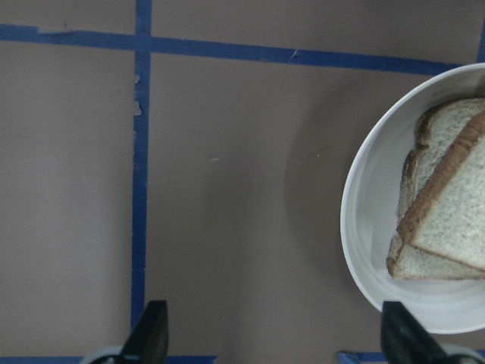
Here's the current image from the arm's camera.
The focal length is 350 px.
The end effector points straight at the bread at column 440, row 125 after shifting 123 mm right and 88 mm up.
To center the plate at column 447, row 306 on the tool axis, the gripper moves 150 mm right and 55 mm down.
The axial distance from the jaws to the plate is 118 mm.
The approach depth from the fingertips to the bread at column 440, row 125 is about 94 mm.
